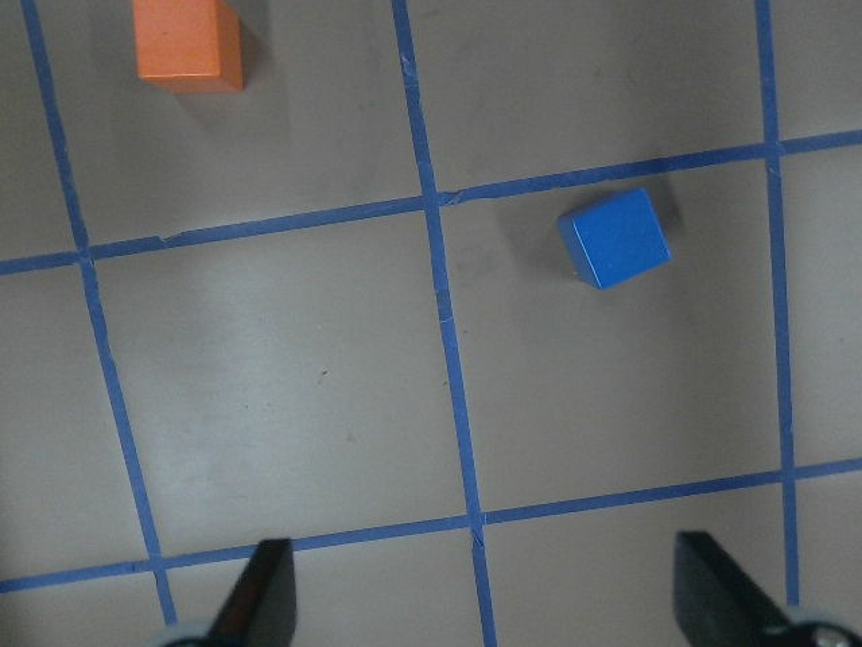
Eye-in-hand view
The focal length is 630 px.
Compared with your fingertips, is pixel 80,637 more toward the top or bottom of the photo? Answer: bottom
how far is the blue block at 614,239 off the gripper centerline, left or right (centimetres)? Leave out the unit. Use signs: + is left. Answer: -10.0
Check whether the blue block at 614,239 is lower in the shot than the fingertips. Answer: no
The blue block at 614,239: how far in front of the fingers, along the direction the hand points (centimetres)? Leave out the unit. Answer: 24.0
